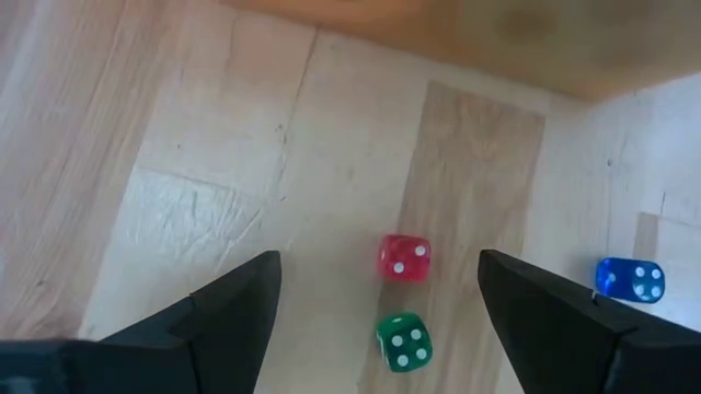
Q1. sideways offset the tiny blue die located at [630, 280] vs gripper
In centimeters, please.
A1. right: 8.2

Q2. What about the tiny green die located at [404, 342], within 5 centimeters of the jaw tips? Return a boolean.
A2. true

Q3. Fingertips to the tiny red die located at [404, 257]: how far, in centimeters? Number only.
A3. 0.6

